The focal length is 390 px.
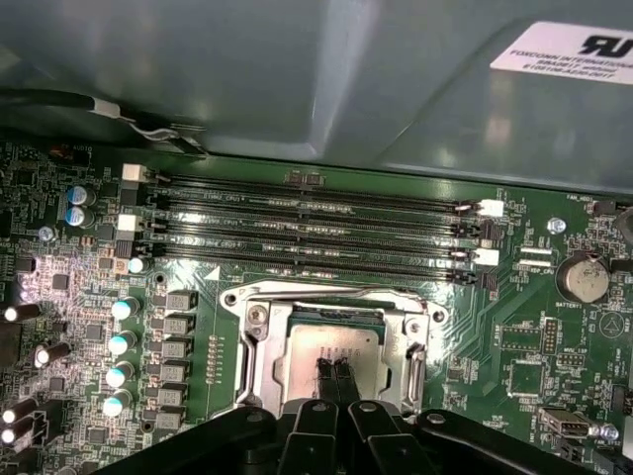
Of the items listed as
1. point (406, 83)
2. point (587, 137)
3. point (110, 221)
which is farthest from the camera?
point (110, 221)

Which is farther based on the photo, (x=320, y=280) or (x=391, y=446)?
(x=320, y=280)

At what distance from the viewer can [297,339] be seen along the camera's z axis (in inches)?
6.78

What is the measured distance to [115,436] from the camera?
0.176 metres

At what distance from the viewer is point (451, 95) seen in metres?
0.093

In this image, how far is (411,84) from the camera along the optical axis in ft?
0.289

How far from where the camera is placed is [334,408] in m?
0.115

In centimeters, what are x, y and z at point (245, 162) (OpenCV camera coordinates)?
(-3.1, -3.7, 17.7)

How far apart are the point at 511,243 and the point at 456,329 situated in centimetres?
4.8

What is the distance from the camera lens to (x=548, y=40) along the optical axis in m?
0.066

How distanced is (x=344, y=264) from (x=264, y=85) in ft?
0.302

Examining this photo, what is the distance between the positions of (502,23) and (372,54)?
24mm

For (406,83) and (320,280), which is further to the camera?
(320,280)

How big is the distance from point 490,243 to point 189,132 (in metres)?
0.135

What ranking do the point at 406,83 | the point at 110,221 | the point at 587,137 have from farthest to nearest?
1. the point at 110,221
2. the point at 587,137
3. the point at 406,83

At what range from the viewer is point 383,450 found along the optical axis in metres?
0.088

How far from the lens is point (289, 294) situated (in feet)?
0.575

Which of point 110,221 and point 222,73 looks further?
point 110,221

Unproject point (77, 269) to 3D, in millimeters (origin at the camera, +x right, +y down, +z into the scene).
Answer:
(-107, 11, 175)

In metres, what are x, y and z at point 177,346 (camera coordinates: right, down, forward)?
(-0.060, 0.044, 0.170)

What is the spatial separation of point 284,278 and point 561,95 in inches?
4.91

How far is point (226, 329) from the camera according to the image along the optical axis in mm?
178

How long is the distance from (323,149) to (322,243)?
42 millimetres
